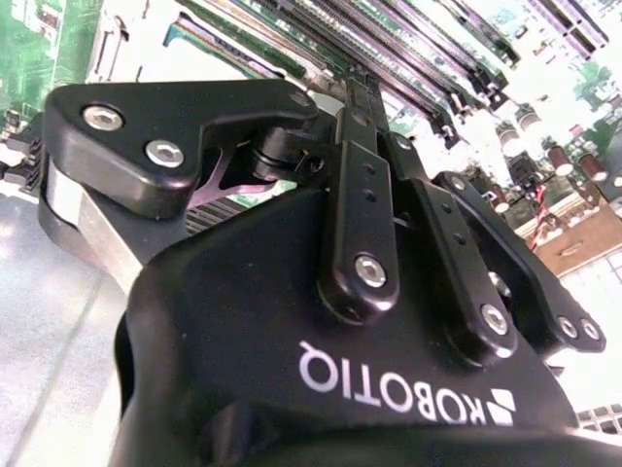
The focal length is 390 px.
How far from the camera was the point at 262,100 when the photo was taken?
9.9 centimetres

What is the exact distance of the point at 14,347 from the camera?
149 millimetres

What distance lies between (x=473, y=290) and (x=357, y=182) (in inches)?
1.25

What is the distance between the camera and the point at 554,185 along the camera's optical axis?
0.168 meters

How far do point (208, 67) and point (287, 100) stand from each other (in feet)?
0.154

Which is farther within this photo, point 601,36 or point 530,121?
point 530,121

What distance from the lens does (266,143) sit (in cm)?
10.4

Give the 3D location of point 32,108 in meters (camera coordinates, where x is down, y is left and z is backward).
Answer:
(-0.051, 0.114, -0.157)

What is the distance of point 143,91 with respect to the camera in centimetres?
8.1

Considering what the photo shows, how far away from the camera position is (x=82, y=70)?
144 mm

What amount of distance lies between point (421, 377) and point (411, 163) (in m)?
0.066

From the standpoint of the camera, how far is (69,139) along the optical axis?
6.6 centimetres

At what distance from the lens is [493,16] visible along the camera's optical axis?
0.413ft

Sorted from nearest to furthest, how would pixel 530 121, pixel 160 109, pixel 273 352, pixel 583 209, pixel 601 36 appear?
pixel 273 352 < pixel 160 109 < pixel 601 36 < pixel 530 121 < pixel 583 209

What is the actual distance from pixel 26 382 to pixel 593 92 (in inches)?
9.54

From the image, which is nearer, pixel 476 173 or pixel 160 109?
pixel 160 109

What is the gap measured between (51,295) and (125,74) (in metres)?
0.101

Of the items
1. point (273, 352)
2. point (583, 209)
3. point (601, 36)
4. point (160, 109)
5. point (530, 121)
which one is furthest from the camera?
point (583, 209)

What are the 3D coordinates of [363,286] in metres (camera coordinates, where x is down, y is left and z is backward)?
(0.009, -0.008, -0.062)

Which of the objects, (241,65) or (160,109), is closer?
(160,109)

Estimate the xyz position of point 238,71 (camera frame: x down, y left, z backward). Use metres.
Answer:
(-0.057, 0.025, -0.135)

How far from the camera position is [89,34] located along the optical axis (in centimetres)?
13.5
